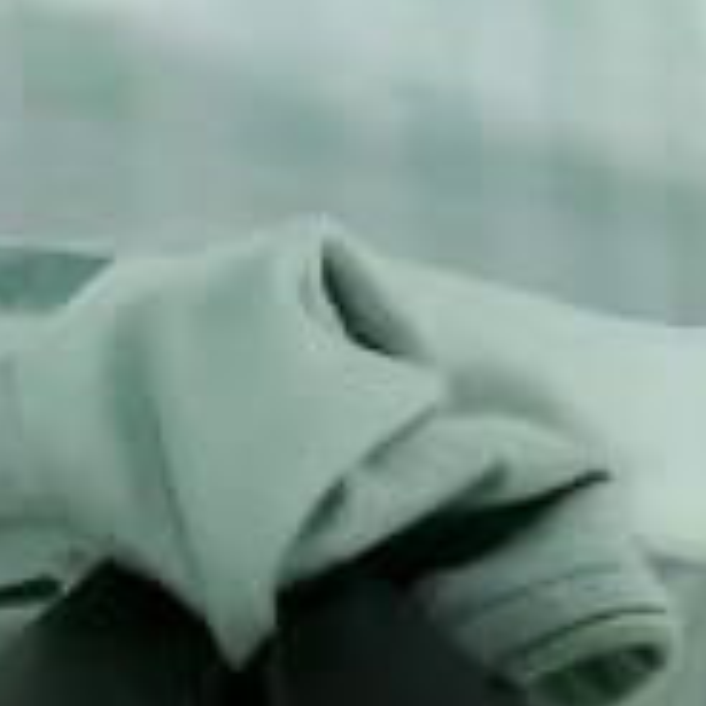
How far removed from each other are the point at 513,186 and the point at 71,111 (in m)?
0.194

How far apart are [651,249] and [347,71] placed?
0.568 ft

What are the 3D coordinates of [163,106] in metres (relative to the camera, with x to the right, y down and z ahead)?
(-0.058, -0.076, 0.422)

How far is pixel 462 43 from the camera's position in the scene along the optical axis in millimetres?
521

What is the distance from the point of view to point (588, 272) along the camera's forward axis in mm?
553

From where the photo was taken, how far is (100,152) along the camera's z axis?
40.3 cm

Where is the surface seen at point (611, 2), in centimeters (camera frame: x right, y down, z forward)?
(10.9, -14.8, 58.9)

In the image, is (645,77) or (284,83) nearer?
(284,83)

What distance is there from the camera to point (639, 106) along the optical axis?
0.594m

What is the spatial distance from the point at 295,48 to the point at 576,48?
0.154 metres

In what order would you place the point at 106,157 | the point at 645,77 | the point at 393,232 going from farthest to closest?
the point at 645,77, the point at 393,232, the point at 106,157

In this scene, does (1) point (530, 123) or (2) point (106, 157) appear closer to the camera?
(2) point (106, 157)

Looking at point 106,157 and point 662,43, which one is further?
point 662,43

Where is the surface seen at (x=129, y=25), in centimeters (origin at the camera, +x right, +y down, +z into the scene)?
(-6.8, -10.0, 41.7)

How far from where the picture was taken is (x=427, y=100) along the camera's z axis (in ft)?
1.655

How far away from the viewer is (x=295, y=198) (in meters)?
0.454

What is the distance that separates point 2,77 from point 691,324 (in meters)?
0.328

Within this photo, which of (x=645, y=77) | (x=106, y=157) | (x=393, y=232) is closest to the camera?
(x=106, y=157)

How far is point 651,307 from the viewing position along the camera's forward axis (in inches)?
22.75

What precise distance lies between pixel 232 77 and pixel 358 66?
5.8cm

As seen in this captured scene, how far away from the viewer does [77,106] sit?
401 mm

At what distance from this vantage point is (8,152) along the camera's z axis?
38.3cm
